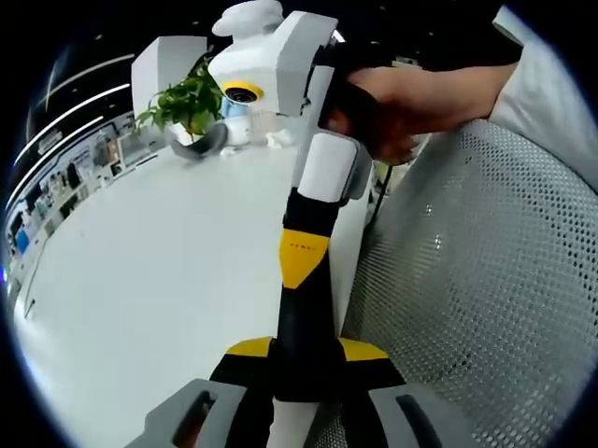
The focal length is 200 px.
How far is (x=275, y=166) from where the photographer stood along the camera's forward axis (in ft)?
1.211

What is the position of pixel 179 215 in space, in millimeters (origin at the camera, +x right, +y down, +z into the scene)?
(-195, -39, 249)

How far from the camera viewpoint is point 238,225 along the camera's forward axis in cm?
22.6

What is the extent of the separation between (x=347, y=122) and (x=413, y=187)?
0.114 m

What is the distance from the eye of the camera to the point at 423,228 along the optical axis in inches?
5.26

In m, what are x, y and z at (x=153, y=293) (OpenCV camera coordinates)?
(-0.155, 0.052, 0.146)

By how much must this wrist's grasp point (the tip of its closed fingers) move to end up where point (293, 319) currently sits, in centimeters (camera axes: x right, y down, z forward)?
(-0.7, -0.5, -1.7)

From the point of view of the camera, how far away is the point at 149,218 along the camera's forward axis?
0.247m

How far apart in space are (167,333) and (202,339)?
0.117 feet

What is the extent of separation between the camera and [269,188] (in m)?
0.298

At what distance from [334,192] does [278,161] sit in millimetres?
348

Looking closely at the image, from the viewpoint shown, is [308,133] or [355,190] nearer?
[308,133]

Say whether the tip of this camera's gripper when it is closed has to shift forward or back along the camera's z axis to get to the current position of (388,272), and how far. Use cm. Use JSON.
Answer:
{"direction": "forward", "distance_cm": 3.5}

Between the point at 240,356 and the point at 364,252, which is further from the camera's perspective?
the point at 364,252

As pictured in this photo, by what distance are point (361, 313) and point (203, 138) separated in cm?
61.8

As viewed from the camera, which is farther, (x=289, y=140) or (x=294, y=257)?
(x=289, y=140)

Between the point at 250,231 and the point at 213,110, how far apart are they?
48.3cm

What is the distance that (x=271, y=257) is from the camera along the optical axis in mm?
187

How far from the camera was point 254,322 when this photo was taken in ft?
0.443

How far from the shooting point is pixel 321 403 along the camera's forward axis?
0.083 m

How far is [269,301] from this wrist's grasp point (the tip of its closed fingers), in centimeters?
3.9

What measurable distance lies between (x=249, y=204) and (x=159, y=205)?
0.622ft

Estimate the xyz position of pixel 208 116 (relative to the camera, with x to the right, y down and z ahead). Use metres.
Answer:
(-0.296, -0.365, 0.438)

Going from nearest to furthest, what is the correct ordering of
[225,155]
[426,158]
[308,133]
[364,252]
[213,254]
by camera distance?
1. [308,133]
2. [426,158]
3. [213,254]
4. [364,252]
5. [225,155]

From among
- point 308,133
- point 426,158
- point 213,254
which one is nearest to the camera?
point 308,133

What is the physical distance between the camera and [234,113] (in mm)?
459

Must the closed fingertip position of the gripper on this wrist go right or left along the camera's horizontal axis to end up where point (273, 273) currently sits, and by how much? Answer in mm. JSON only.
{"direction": "left", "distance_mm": 30}
